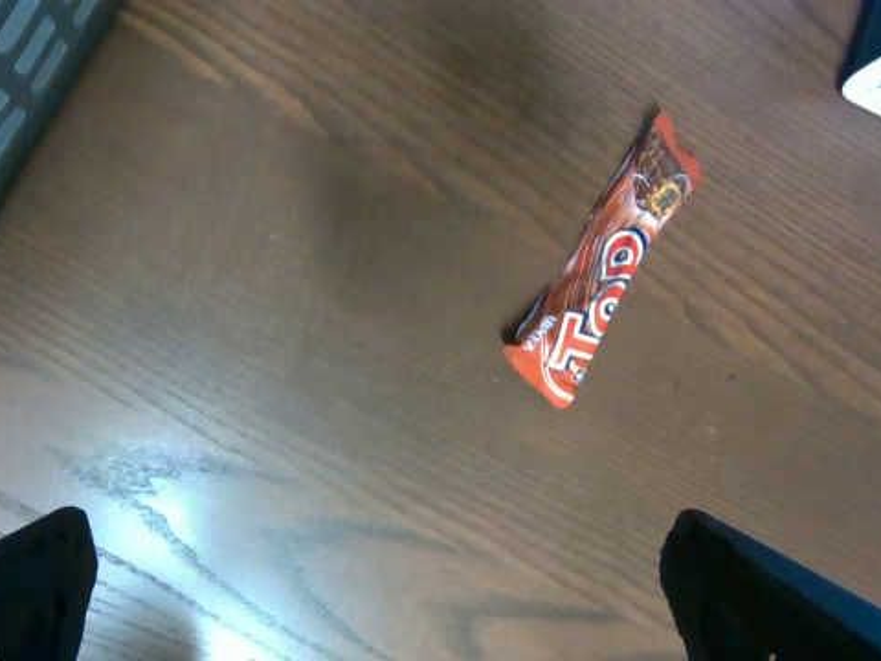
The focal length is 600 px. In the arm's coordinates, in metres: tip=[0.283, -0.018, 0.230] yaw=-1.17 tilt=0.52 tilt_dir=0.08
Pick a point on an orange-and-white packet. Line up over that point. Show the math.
Orange-and-white packet: pixel (659, 175)
Where the gripper would land: (298, 406)
Offset right in the picture ≈ 0.213 m
Offset up in the picture ≈ 0.139 m
Picture right, in the arm's axes = (cos(yaw), sin(yaw)) = (cos(-1.17), sin(-1.17)) = (0.390, -0.921)
Picture up, in the arm's axes = (-sin(yaw), cos(yaw)) = (0.921, 0.390)
Move = offset right × picture right + offset up × picture up = 0.213 × (0.390, -0.921) + 0.139 × (0.921, 0.390) = (0.211, -0.142) m
New position = tip + move = (0.283, -0.018) + (0.211, -0.142) = (0.494, -0.160) m
Length of the move = √(0.211² + (-0.142)²) = 0.254 m
Lined up to begin with (within 0.02 m)? 0.254 ≥ 0.02, so no
